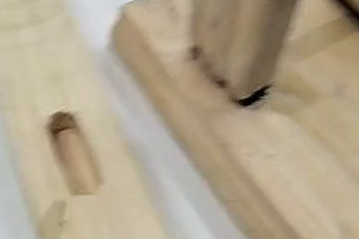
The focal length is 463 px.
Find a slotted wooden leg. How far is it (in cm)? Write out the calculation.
Location: (57, 195)
Endpoints: (31, 215), (136, 169)
Apparent span = √((136 − 31)² + (215 − 169)²) = 115 px
Real span ≈ 3.4 cm
Depth = focal length × real span ÷ apparent span = 463 × 3.4 ÷ 115 = 13.7 cm
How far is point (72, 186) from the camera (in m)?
0.152
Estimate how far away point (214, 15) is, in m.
0.152
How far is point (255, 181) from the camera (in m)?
0.160
